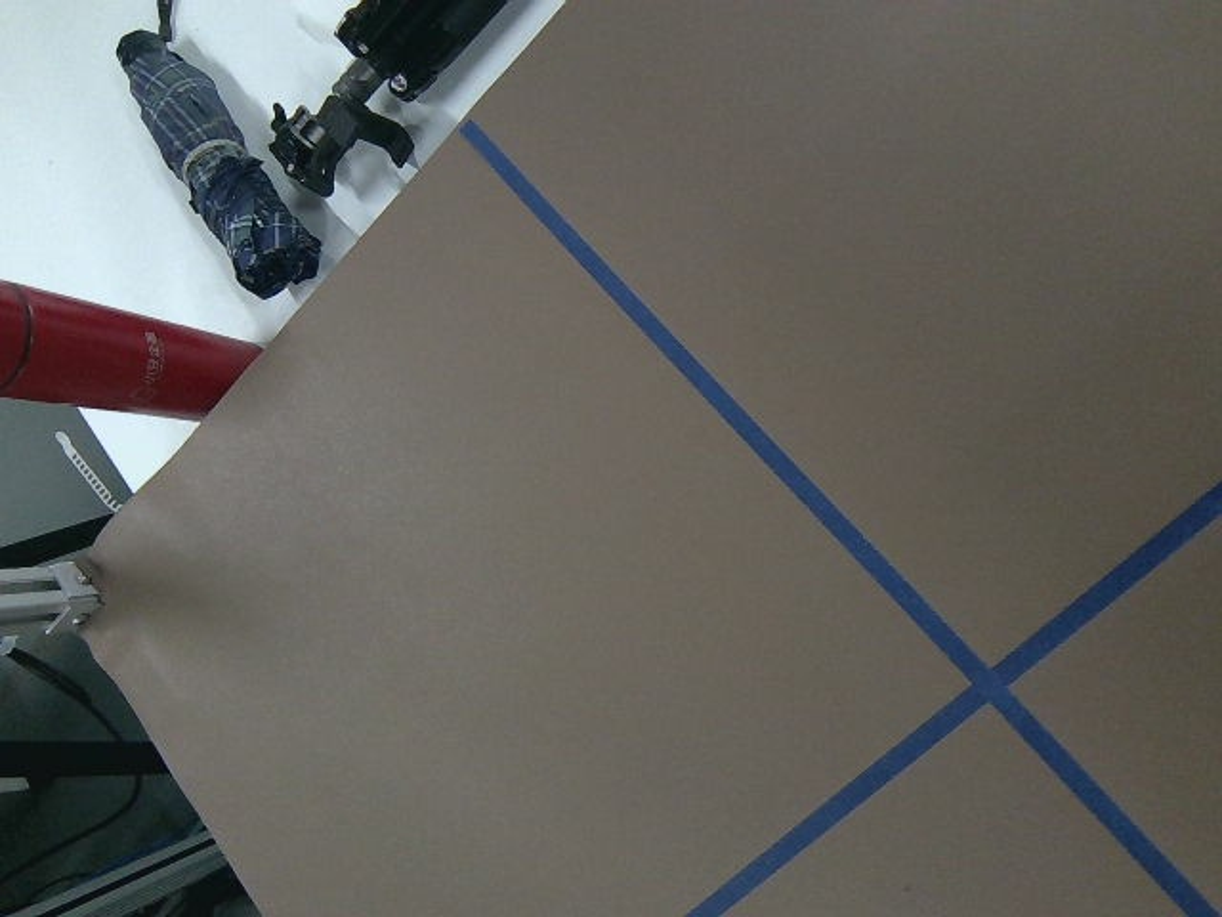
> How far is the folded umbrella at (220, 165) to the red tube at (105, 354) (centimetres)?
I get 17.9 centimetres.
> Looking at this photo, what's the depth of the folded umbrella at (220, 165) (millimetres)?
Looks like 620 millimetres.
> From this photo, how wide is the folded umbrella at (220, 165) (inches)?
2.0 inches wide.
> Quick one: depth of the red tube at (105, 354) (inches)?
I'd say 20.3 inches.
